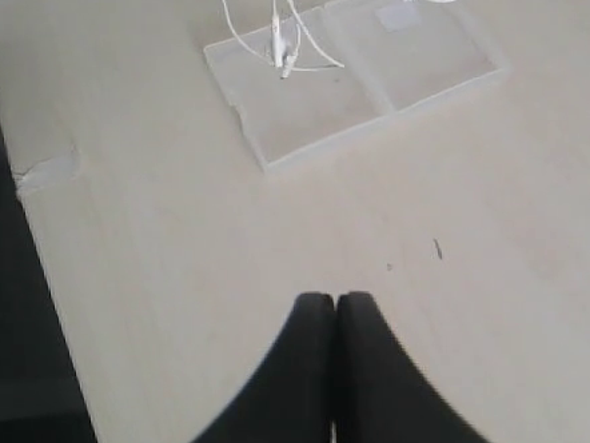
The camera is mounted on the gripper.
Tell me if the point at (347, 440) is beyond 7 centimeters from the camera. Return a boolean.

true

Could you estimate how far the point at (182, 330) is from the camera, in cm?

39.5 centimeters

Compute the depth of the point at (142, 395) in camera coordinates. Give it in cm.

38.1 centimeters

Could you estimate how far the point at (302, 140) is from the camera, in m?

0.440 meters

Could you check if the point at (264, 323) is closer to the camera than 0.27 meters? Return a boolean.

false

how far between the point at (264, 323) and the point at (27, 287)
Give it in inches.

6.4 inches

